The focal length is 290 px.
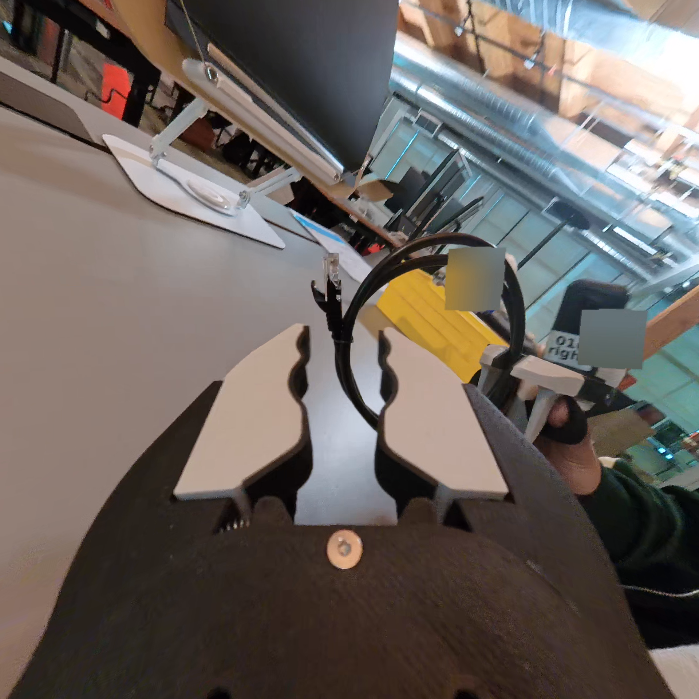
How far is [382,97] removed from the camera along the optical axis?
0.442 metres

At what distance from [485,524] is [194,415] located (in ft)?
0.246

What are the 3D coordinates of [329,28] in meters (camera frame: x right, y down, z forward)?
(-0.024, -0.375, 0.343)

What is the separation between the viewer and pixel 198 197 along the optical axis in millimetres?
402

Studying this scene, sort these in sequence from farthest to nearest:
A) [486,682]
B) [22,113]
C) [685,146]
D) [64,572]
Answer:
[685,146]
[22,113]
[64,572]
[486,682]

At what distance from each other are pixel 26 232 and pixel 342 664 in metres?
0.282

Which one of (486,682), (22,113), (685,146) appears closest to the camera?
(486,682)

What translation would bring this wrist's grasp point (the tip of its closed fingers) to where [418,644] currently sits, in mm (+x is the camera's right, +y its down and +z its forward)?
(11, 50, -104)

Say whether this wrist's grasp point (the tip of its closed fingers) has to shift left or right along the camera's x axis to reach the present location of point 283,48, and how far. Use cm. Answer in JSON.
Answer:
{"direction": "left", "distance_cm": 6.9}

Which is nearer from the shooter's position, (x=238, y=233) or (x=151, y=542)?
(x=151, y=542)

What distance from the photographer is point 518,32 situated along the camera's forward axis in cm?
365.6

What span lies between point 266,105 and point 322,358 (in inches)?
11.08

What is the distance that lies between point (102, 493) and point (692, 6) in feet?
10.859

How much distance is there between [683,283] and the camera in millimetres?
3655

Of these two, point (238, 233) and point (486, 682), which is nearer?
point (486, 682)

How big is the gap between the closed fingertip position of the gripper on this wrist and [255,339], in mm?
143

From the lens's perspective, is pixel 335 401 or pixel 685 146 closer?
pixel 335 401

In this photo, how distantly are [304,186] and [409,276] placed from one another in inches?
92.44

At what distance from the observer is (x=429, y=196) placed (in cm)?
130.8

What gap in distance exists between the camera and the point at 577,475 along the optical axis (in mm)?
244

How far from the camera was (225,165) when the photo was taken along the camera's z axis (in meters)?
3.934

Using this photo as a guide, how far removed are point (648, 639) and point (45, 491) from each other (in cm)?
48.1

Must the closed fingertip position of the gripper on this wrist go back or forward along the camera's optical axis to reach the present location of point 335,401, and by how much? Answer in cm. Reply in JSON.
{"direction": "forward", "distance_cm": 12.7}

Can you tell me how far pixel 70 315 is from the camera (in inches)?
6.59

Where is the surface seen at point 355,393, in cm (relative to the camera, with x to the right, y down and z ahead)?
(0.3, 2.5, 16.3)

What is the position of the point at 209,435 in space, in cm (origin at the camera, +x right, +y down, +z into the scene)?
(-3.6, 2.2, 7.5)

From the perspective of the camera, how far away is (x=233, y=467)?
6.8 centimetres
